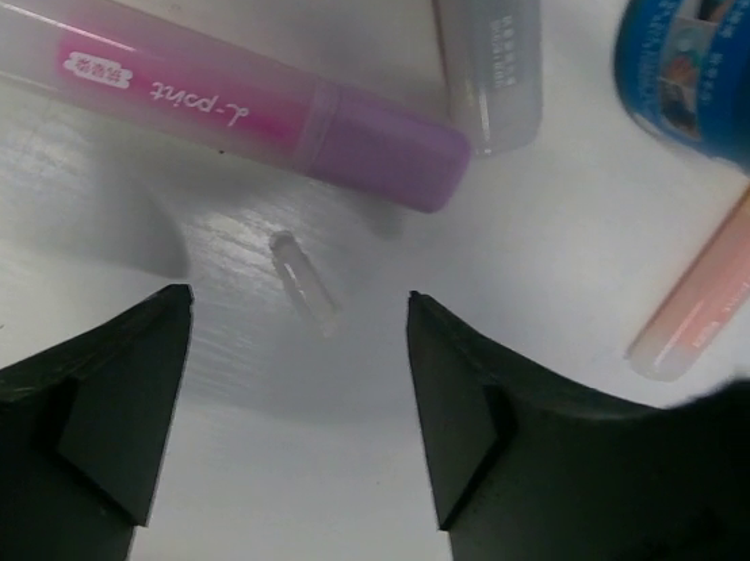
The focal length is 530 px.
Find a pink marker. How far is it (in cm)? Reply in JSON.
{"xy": [92, 53], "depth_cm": 10.8}
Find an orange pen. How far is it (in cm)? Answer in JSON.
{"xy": [712, 291], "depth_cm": 19.2}
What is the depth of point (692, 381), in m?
0.237
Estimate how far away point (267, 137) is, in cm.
12.3
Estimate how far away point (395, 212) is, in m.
0.160
